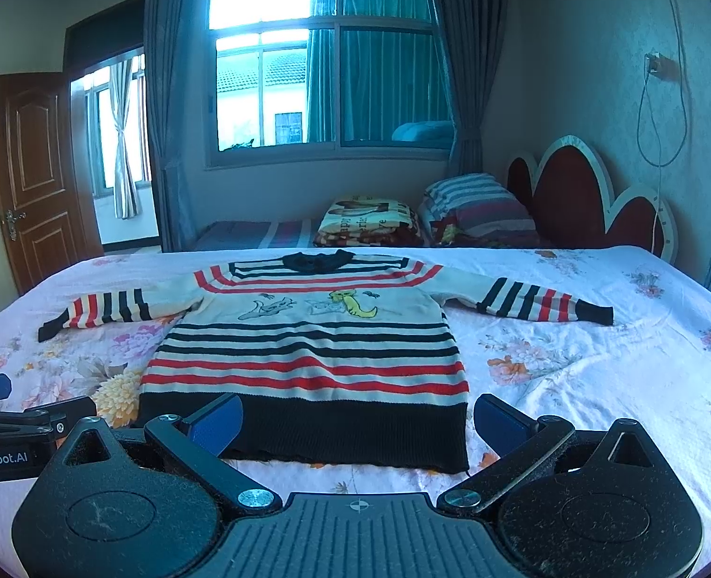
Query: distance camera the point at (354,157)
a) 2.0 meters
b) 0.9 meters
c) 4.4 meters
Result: a
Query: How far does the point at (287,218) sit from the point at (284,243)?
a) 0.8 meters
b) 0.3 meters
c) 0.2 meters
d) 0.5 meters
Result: d
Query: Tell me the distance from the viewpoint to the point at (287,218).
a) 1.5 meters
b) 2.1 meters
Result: b
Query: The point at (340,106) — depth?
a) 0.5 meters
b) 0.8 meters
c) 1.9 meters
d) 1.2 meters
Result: c
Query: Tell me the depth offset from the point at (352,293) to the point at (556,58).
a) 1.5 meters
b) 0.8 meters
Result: b
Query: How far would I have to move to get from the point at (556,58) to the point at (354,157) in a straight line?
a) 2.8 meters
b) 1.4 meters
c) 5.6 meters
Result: b
